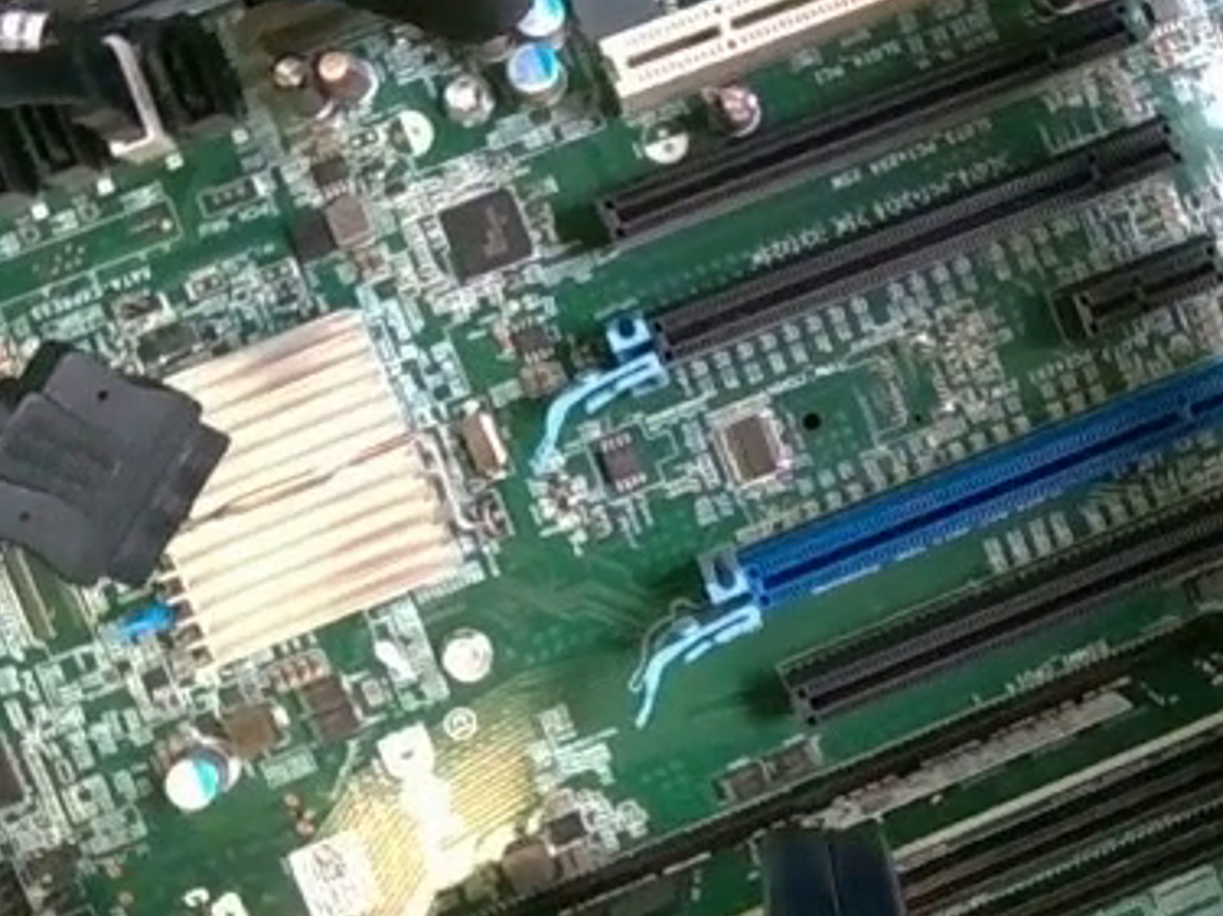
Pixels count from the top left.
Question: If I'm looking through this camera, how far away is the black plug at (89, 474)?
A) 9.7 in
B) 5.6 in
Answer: B

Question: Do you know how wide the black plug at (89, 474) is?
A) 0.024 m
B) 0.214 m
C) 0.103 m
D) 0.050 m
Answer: A

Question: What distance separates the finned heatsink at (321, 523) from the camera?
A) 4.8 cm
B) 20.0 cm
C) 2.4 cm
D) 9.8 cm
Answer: B

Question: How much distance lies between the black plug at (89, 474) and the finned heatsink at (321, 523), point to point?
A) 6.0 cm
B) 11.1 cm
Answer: A

